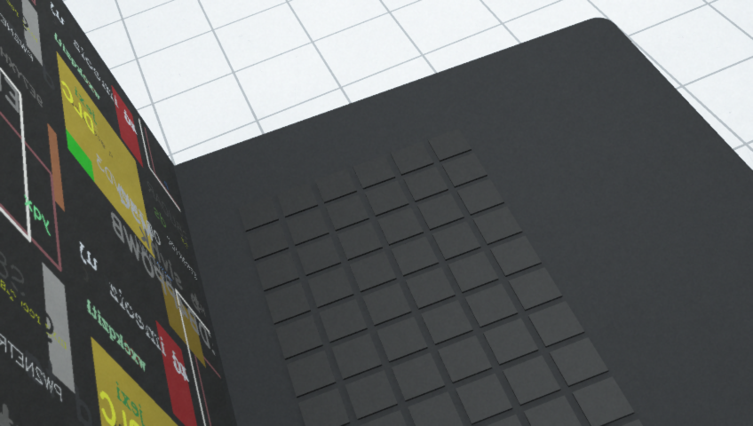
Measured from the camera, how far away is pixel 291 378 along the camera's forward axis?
0.358 metres

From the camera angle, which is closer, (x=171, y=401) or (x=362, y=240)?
(x=171, y=401)

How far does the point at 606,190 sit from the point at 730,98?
9.3 cm

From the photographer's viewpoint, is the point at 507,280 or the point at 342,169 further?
the point at 342,169

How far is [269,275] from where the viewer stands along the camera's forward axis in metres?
0.397

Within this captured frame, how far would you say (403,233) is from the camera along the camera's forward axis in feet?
1.309

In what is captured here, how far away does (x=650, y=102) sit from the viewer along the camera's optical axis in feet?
1.406

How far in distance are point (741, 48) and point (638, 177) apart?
11.5 centimetres

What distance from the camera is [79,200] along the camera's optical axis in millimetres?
284

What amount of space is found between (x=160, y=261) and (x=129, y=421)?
0.113 meters

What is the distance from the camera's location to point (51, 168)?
10.66 inches

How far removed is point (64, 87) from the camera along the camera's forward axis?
325mm

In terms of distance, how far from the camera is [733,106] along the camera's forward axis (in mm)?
434

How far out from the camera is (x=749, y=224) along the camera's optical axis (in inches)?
14.58

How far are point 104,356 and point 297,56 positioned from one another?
308 mm

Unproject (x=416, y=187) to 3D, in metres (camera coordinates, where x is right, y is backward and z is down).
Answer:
(0.018, -0.417, -0.011)

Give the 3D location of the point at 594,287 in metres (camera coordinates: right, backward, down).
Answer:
(0.086, -0.363, 0.029)

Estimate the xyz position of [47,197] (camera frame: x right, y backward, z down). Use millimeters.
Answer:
(-92, -256, -4)

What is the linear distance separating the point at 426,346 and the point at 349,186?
0.099m

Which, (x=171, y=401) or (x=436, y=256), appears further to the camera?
(x=436, y=256)

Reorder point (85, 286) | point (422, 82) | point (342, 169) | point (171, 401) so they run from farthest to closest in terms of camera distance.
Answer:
1. point (422, 82)
2. point (342, 169)
3. point (171, 401)
4. point (85, 286)

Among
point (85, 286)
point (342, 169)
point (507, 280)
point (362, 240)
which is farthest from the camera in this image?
point (342, 169)

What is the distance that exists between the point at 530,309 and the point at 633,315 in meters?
0.039
